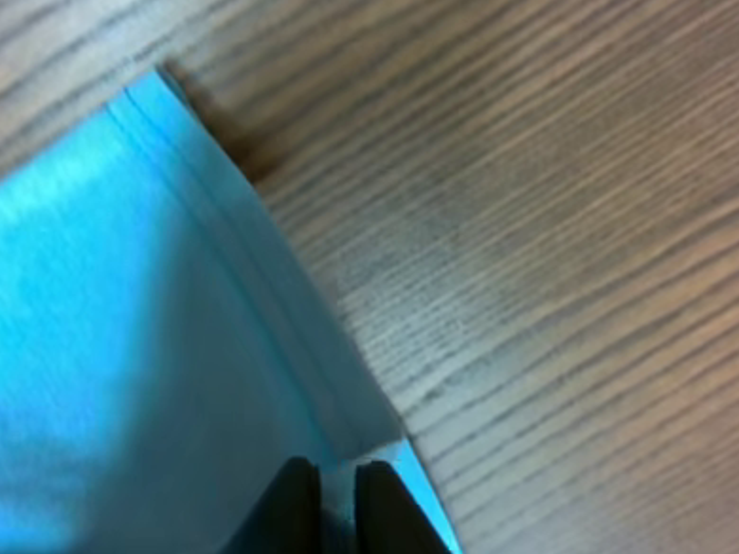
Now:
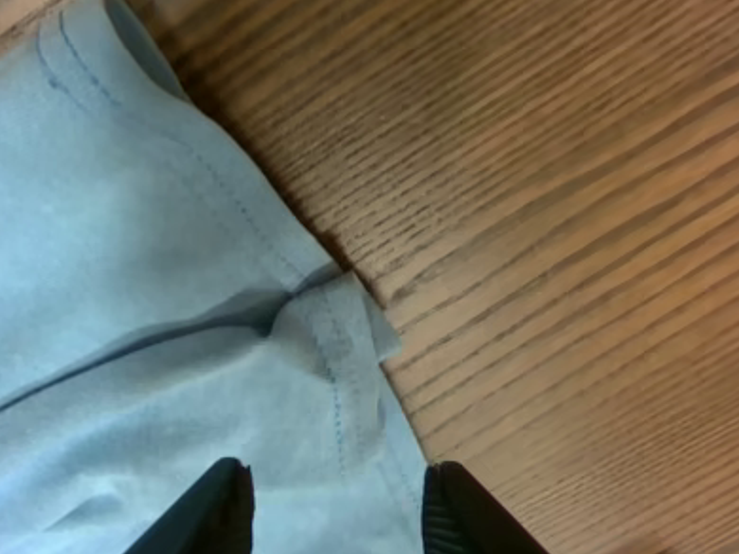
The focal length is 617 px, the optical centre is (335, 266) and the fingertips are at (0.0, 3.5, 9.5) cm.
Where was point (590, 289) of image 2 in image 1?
[603, 391]
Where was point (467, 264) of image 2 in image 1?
[490, 369]
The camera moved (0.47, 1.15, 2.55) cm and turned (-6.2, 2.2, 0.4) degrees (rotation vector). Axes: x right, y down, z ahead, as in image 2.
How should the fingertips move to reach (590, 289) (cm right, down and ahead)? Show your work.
In image 1: (603, 391)
Lens distortion: small
Without the rotation = (603, 391) rotated by (6.2, -2.2, -0.4) degrees = (572, 320)
Shift in y = 320 - 289 = 31 px
Pixels from centre = 320 - 266 = 54 px
Depth = (focal length * move down - pixels from centre * move ahead) / shift = (617 * 1.15 - 54 * 2.55) / 31 = (709.55 - 137.7) / 31 = 571.85 / 31 = 18.4 cm
Right of the camera = (x - centre x) * depth / focal length = (590 - 335) * 18.4 / 617 = 7.6 cm
Down from the camera = (y - centre y) * depth / focal length = (289 - 266) * 18.4 / 617 = 0.7 cm
Offset = (right, down, depth) - fingertips = (7.6, 0.7, 18.4) - (0.0, 3.5, 9.5) = (7.6, -2.8, 8.9) cm
Is that point where the fingertips would close? no
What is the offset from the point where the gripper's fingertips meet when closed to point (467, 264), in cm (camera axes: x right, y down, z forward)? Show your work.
In image 1: (490, 369)
Lens distortion: small
Without the rotation = (490, 369) rotated by (6.2, -2.2, -0.4) degrees = (464, 300)
Shift in y = 300 - 264 = 36 px
Pixels from centre = 300 - 266 = 34 px
Depth = (focal length * move down - pixels from centre * move ahead) / shift = (617 * 1.15 - 34 * 2.55) / 36 = (709.55 - 86.7) / 36 = 622.85 / 36 = 17.3 cm
Right of the camera = (x - centre x) * depth / focal length = (467 - 335) * 17.3 / 617 = 3.7 cm
Down from the camera = (y - centre y) * depth / focal length = (264 - 266) * 17.3 / 617 = -0.1 cm
Offset = (right, down, depth) - fingertips = (3.7, -0.1, 17.3) - (0.0, 3.5, 9.5) = (3.7, -3.6, 7.8) cm
Is that point where the fingertips would close? no
